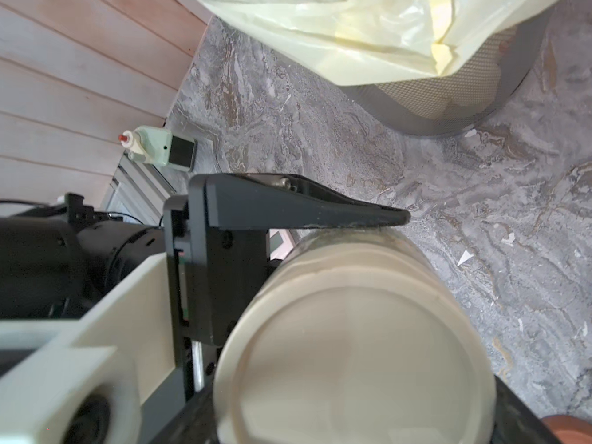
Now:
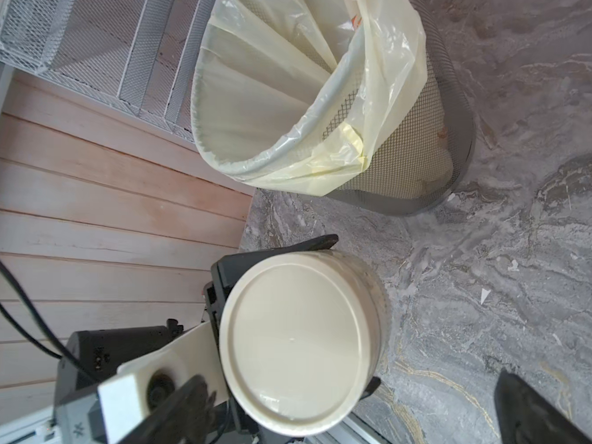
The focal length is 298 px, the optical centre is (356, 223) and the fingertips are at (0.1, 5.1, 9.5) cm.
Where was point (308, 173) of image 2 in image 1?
[328, 34]
